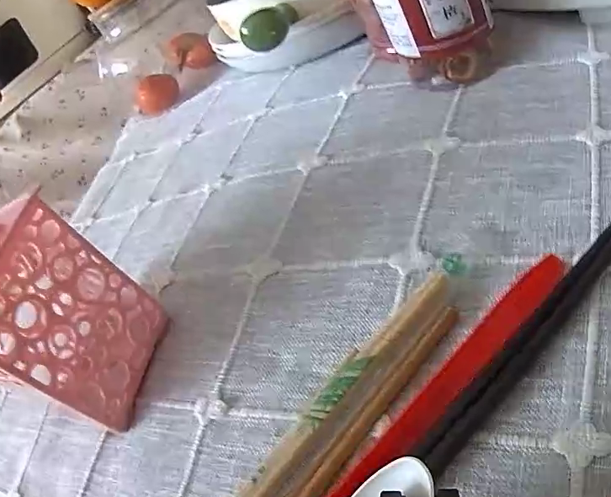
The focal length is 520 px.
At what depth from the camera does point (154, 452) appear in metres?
0.207

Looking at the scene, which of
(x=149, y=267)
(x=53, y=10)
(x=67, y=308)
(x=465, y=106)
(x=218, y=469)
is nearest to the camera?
(x=218, y=469)

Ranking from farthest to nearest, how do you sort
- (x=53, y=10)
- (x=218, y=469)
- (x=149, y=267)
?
(x=53, y=10), (x=149, y=267), (x=218, y=469)

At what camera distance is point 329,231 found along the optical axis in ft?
0.778

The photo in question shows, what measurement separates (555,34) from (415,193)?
0.148m

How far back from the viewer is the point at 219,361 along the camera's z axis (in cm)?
22.0

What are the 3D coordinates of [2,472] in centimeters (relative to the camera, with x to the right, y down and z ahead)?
(-20.1, 12.2, 26.7)

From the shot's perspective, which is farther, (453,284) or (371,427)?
(453,284)

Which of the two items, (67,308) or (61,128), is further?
(61,128)

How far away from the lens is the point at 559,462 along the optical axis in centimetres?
12.2

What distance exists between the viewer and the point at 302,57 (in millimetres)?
376

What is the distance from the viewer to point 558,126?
0.698 ft

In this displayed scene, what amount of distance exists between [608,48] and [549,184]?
0.382 ft

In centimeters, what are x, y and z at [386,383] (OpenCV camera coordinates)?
(2.7, 4.5, 16.7)

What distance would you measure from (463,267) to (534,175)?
54mm

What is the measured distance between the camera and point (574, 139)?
0.203 m

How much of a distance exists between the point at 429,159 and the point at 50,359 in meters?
0.190

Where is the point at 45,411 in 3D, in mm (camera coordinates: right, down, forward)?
(-163, 86, 277)

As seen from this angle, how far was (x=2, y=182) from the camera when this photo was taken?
2.097 ft

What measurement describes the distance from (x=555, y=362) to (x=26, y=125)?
2.245 feet

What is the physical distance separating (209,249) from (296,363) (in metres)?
0.102

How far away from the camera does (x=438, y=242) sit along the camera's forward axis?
20.1 cm
